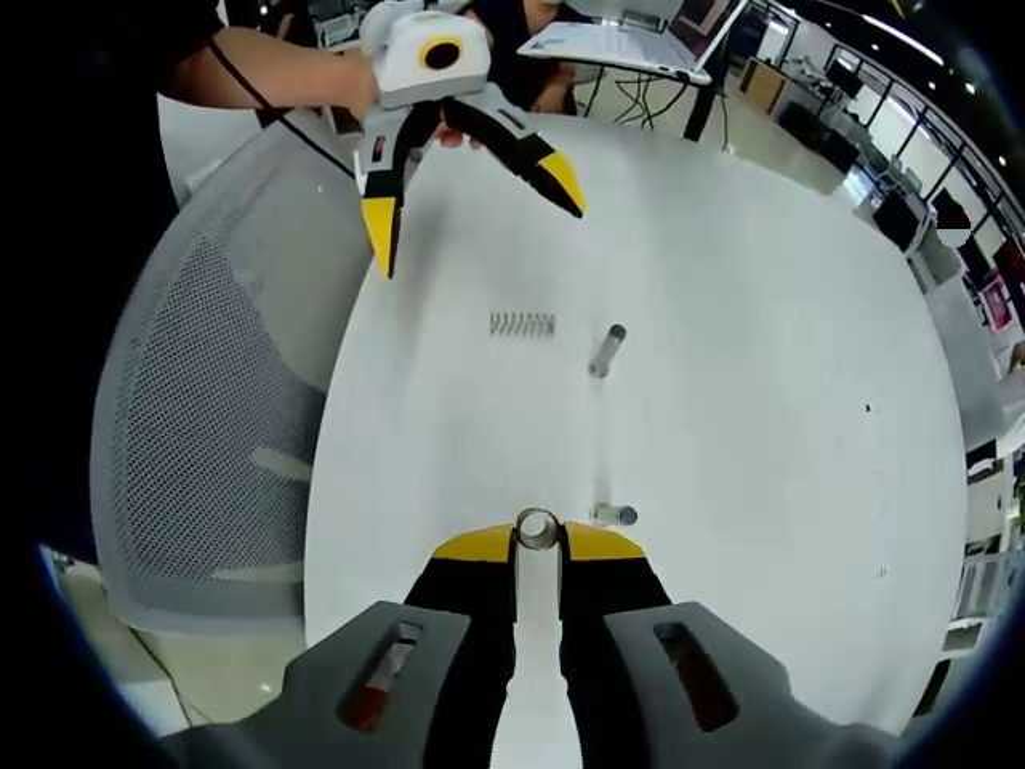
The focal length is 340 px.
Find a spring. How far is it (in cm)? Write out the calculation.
Position in the image: (506, 324)
Edges: (490, 325), (554, 325)
Size in the image = 554 − 490 = 64 px
True size ≈ 5.2 cm
Depth = focal length × true size / size in the image = 340 × 5.2 / 64 = 27.6 cm
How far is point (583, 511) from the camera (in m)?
0.22
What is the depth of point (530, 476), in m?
0.23
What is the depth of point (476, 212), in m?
0.33
